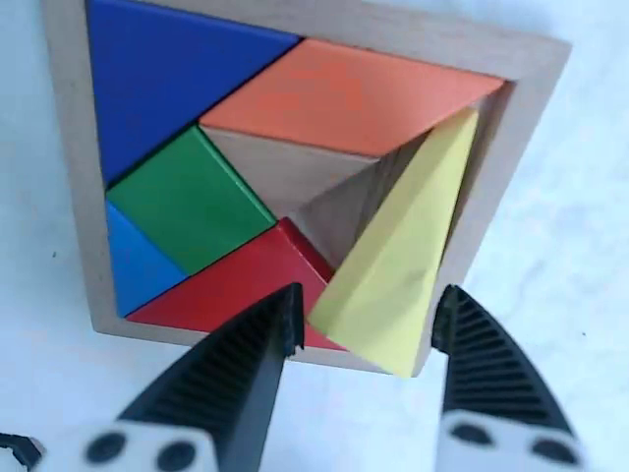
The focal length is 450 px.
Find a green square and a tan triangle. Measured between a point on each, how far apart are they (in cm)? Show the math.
Green square: at (184, 197), depth ≈ 13.8 cm
Tan triangle: at (287, 174), depth ≈ 13.3 cm
Gap in the image plane ≈ 3.3 cm
Depth gap = 13.8 - 13.3 = 0.5 cm
Straight-line distance = sqrt(gap in the image plane^2 + depth gap^2) = sqrt(3.3^2 + 0.5^2) = 3.3 cm
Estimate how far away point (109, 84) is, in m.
0.12
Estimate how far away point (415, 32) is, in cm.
10.8
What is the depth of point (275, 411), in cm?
20.7
